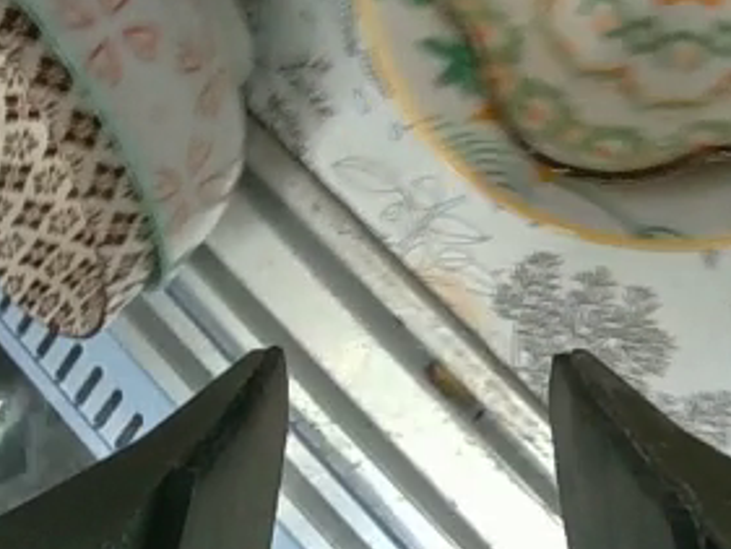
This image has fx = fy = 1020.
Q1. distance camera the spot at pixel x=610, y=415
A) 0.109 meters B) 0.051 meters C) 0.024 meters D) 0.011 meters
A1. A

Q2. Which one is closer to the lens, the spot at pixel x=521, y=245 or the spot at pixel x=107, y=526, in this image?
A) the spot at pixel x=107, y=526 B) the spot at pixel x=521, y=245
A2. A

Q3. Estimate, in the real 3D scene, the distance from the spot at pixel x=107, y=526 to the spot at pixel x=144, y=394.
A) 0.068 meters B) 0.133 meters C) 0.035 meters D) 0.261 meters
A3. D

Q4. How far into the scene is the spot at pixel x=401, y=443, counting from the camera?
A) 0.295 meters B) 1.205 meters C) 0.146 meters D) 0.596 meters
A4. A

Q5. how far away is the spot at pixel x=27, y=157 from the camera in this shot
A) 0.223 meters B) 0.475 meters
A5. A

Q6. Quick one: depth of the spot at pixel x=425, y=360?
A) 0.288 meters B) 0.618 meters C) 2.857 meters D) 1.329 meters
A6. A

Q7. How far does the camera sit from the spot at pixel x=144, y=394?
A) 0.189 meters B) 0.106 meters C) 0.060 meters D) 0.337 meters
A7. D

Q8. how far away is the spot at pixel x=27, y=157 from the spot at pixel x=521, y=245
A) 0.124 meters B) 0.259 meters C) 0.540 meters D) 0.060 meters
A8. A

